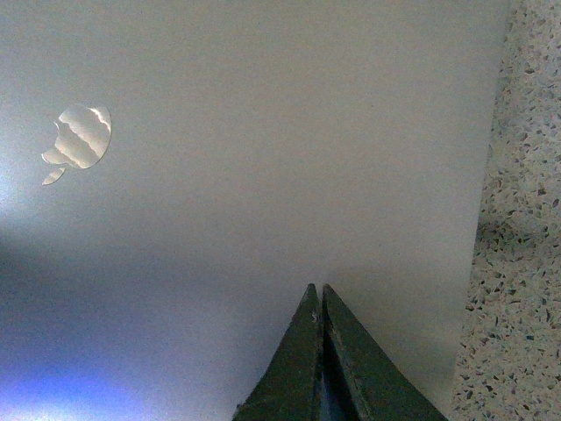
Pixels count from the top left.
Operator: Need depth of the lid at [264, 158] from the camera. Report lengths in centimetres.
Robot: 11.1 cm
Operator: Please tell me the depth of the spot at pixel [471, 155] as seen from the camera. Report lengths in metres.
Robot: 0.115 m
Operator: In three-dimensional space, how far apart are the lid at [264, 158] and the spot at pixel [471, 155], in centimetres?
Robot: 6.9 cm
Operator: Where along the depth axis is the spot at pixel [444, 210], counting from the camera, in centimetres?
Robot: 11.1 cm
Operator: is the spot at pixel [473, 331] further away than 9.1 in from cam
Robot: no
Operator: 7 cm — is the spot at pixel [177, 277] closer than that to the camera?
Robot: no
